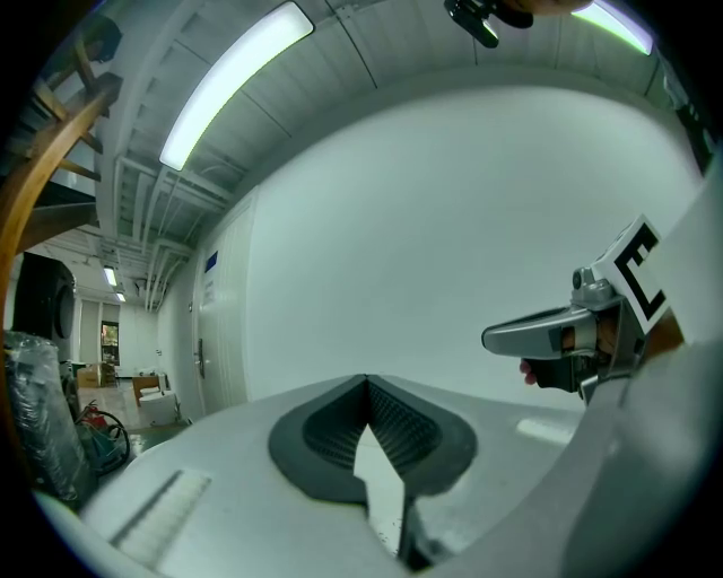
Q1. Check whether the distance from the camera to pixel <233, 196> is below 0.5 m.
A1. No

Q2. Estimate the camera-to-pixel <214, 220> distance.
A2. 1.249 m

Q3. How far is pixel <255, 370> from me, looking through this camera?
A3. 0.668 m

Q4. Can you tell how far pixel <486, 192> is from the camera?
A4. 0.393 m

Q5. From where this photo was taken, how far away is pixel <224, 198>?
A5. 1.072 m

